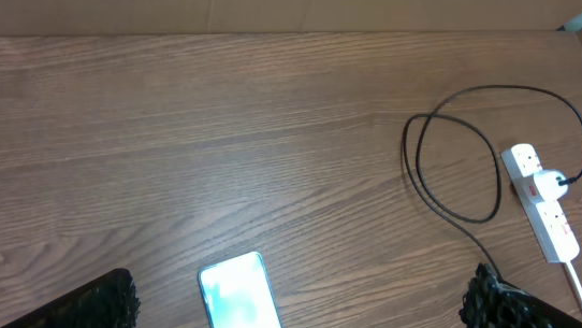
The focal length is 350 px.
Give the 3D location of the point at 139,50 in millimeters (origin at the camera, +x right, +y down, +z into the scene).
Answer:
(-204, -153, 478)

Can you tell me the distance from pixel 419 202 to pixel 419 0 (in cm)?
33.2

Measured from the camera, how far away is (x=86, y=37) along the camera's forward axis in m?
0.462

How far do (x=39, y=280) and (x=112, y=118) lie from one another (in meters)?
0.193

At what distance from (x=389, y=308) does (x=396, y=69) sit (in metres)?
0.392

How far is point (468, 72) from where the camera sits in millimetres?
659

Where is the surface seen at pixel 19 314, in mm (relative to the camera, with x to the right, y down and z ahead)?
(-267, 148, 353)

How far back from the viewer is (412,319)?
46.9 centimetres

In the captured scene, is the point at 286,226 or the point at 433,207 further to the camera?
the point at 433,207

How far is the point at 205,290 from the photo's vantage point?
401 mm

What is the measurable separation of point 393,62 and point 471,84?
17.4cm

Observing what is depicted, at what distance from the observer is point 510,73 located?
698mm

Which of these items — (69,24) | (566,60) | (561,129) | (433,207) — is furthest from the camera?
(566,60)

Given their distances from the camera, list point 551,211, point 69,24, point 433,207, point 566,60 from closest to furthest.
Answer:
point 69,24 < point 433,207 < point 551,211 < point 566,60

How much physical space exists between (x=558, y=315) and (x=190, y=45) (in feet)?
1.698

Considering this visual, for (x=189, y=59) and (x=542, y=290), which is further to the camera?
(x=542, y=290)

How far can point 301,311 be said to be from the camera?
430mm

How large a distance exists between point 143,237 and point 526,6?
0.796 metres

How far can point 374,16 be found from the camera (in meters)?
0.580

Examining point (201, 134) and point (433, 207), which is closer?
point (201, 134)

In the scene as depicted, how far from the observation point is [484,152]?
23.87 inches

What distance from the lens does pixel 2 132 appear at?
39.9 centimetres

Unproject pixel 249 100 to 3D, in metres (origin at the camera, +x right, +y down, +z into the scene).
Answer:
(-0.058, -0.090, 0.501)
